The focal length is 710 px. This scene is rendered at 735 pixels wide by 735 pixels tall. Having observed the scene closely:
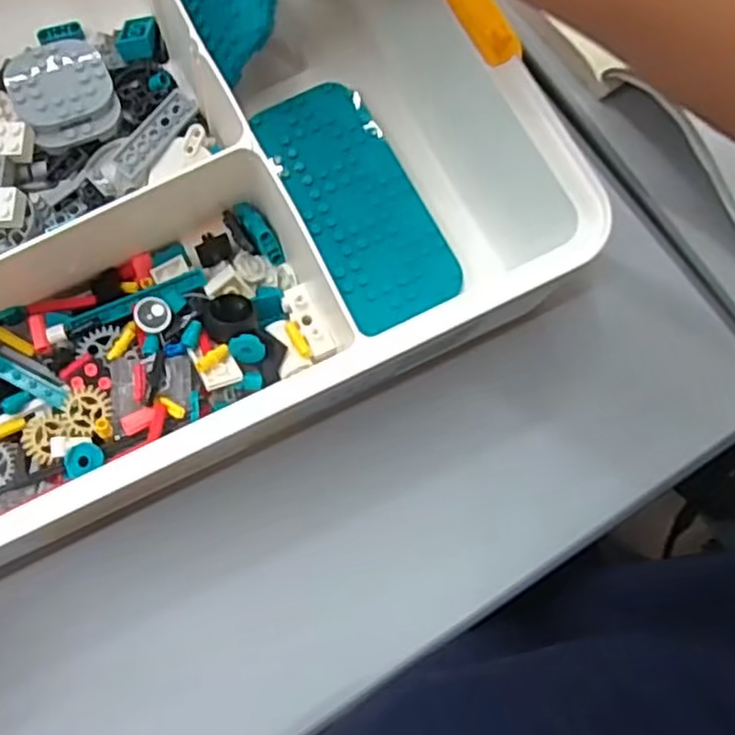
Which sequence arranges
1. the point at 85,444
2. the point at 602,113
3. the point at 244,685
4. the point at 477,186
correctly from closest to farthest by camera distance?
the point at 85,444 < the point at 244,685 < the point at 477,186 < the point at 602,113

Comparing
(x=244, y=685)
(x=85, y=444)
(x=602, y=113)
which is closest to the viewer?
(x=85, y=444)

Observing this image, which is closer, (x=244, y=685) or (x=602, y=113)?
(x=244, y=685)

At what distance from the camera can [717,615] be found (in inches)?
9.33

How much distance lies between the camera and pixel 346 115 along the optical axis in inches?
13.80

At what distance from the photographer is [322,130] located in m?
0.347

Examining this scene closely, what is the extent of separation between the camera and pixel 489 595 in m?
0.329

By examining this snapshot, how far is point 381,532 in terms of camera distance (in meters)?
0.333

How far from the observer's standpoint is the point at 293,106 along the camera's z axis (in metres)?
0.347

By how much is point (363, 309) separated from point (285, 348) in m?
0.048

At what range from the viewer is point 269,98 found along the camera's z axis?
0.354 m

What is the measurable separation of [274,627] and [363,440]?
9.3cm

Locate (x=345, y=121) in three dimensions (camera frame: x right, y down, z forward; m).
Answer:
(-0.012, -0.121, 0.349)

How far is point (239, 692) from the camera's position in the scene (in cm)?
30.7

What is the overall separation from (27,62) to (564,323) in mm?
288

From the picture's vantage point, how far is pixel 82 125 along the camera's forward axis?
1.051 ft

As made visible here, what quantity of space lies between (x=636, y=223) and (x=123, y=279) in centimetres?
25.1

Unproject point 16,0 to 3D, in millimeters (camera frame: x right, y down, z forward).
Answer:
(-188, -198, 357)

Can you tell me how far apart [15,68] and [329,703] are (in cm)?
32.8

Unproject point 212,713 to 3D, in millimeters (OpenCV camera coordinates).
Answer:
(-68, 148, 302)

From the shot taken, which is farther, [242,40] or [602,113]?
[602,113]

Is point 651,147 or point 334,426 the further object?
point 651,147

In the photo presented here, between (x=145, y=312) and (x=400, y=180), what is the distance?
0.137 metres
